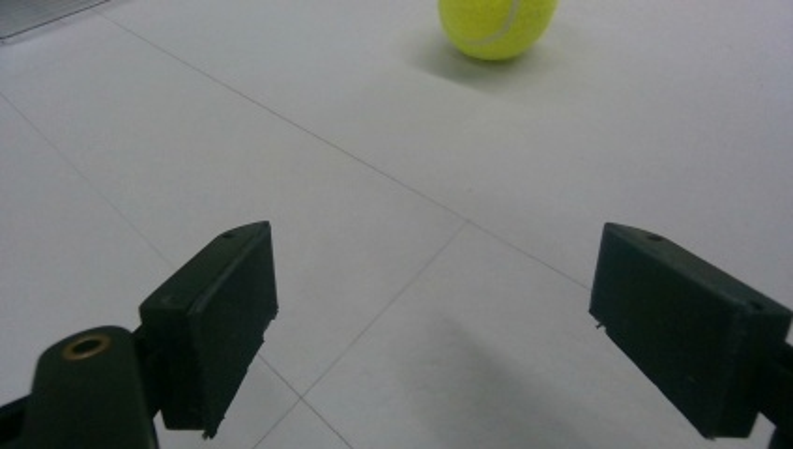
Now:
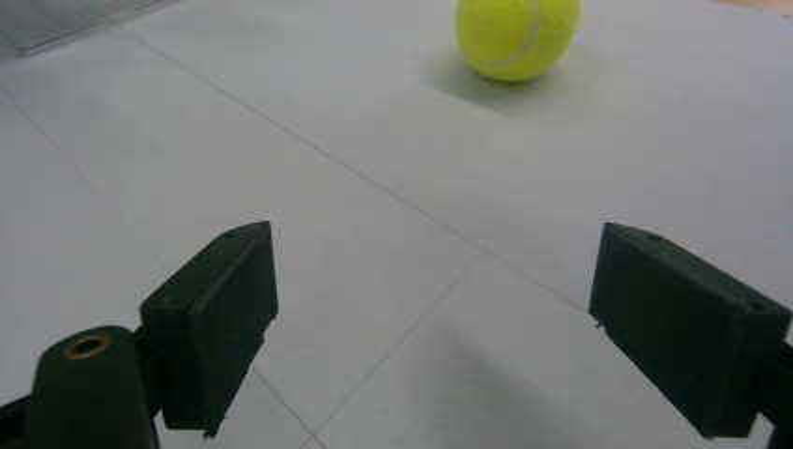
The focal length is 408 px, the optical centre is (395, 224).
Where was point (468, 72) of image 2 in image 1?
[451, 51]
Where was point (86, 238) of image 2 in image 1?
[75, 220]
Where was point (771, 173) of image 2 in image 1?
[744, 143]
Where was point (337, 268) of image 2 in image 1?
[323, 243]
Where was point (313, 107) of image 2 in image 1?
[298, 89]
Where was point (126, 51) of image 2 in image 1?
[109, 38]
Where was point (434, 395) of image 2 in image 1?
[417, 359]
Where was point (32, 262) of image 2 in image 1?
[21, 245]
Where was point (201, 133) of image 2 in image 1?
[186, 117]
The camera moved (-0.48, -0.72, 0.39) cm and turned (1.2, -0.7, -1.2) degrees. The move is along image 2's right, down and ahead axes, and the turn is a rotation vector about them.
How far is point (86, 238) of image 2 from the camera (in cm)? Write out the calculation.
Same point in image 1: (75, 220)
Lens distortion: small
Corrected for the turn = (75, 220) rotated by (-1.2, 0.7, 1.2) degrees = (83, 222)
Shift in y = 222 - 238 = -16 px
Pixels from centre = 222 - 224 = -2 px
Depth = (focal length * move down - pixels from centre * move ahead) / shift = (408 * (-0.72) - (-2) * 0.39) / (-16) = (-293.76 - (-0.78)) / (-16) = -292.98 / (-16) = 18.3 cm
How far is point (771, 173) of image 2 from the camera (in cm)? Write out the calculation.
Same point in image 1: (744, 143)
Lens distortion: small
Corrected for the turn = (744, 143) rotated by (-1.2, 0.7, 1.2) degrees = (753, 158)
Shift in x = 753 - 771 = -18 px
Pixels from centre = 753 - 395 = 358 px
Depth = (focal length * move right - pixels from centre * move ahead) / shift = (408 * (-0.48) - 358 * 0.39) / (-18) = (-195.84 - 139.62) / (-18) = -335.46 / (-18) = 18.6 cm
